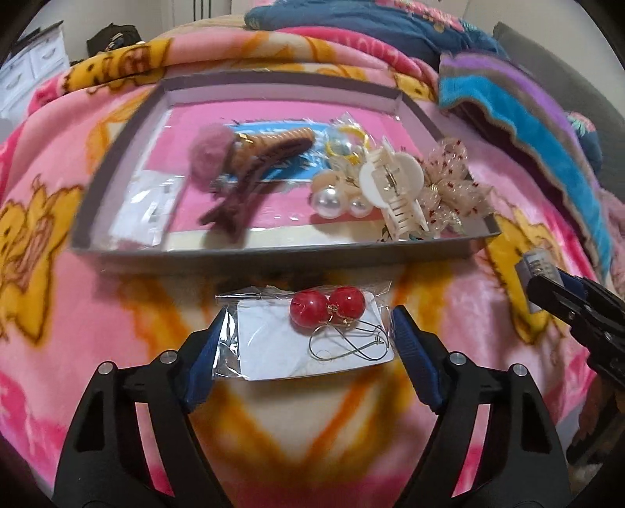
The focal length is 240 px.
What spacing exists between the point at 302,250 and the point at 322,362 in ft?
0.17

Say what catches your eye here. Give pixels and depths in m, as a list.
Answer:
- grey tray [273, 253]: 0.111 m

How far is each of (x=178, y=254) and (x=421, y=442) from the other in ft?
0.57

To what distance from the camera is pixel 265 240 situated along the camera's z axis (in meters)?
0.15

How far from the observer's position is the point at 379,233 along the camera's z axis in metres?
0.17

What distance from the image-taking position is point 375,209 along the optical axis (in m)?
0.18

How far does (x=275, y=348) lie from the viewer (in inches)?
3.66

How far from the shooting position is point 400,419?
107 mm

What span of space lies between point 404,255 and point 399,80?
37.1 cm

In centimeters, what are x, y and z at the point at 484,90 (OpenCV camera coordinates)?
(22.2, -20.6, 19.8)

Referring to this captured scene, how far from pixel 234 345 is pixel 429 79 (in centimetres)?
53.0

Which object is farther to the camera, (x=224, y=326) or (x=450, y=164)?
(x=450, y=164)

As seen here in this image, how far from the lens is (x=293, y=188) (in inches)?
6.94

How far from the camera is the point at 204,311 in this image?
0.12 m

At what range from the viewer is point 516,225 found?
21.3 cm

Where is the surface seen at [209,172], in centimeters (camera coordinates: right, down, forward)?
(-7.3, -5.5, 15.3)

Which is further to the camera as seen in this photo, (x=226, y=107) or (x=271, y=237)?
(x=226, y=107)
